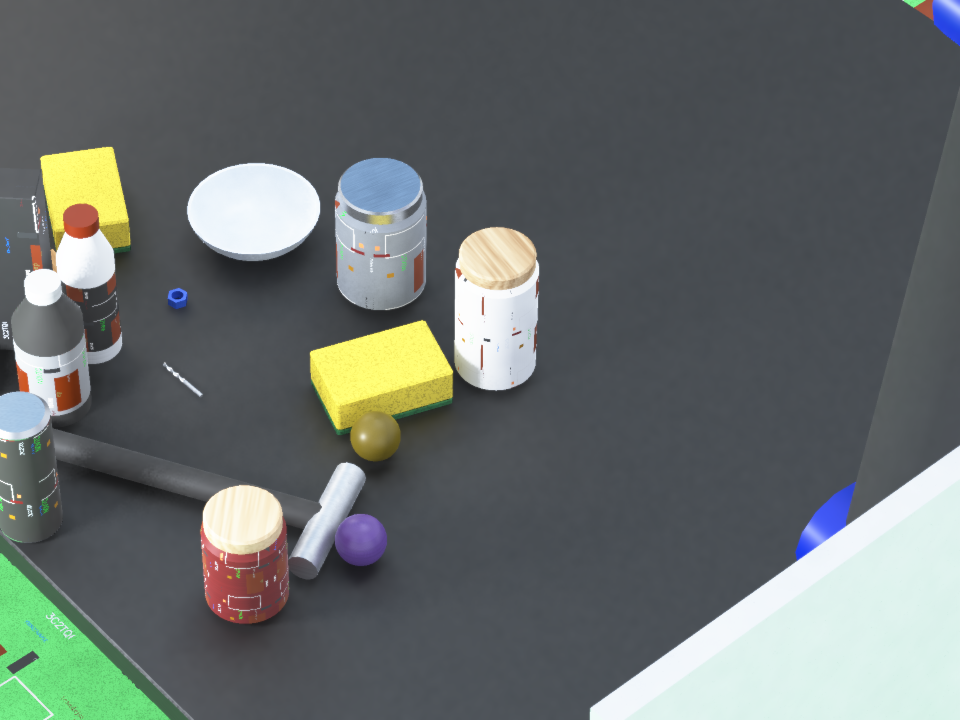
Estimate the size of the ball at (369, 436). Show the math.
Actual size ~ 4.2 cm
Endpoints: (350, 436), (400, 436)
Size in the image = 400 - 350 = 50 px
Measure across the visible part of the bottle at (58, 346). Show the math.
Actual size ~ 5.8 cm
Endpoints: (15, 352), (85, 344)
Size in the image = sqrt((85 - 15)**2 + (352 - 344)**2) = 70 px
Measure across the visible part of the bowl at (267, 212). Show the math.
Actual size ~ 11.9 cm
Endpoints: (187, 212), (319, 212)
Size in the image = 319 - 187 = 132 px
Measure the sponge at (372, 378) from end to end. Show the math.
Actual size ~ 11.5 cm
Endpoints: (317, 395), (445, 358)
Size in the image = sqrt((445 - 317)**2 + (395 - 358)**2) = 133 px
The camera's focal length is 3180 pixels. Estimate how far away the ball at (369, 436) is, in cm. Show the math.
Depth = focal length * actual size / size in the image = 3180 * 4.2 / 50 = 267.1 cm
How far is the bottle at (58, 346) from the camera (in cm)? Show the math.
Depth = focal length * actual size / size in the image = 3180 * 5.8 / 70 = 263.5 cm
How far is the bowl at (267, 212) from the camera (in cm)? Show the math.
Depth = focal length * actual size / size in the image = 3180 * 11.9 / 132 = 286.7 cm
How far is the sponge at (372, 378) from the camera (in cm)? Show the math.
Depth = focal length * actual size / size in the image = 3180 * 11.5 / 133 = 275.0 cm
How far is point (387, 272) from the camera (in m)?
2.78
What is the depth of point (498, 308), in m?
2.68
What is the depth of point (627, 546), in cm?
263.8
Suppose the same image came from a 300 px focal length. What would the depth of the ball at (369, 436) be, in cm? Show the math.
Depth = focal length * actual size / size in the image = 300 * 4.2 / 50 = 25.2 cm
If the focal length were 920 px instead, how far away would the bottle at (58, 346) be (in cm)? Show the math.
Depth = focal length * actual size / size in the image = 920 * 5.8 / 70 = 76.2 cm
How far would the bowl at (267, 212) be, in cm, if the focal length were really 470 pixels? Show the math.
Depth = focal length * actual size / size in the image = 470 * 11.9 / 132 = 42.4 cm
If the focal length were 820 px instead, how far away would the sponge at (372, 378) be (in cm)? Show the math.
Depth = focal length * actual size / size in the image = 820 * 11.5 / 133 = 70.9 cm
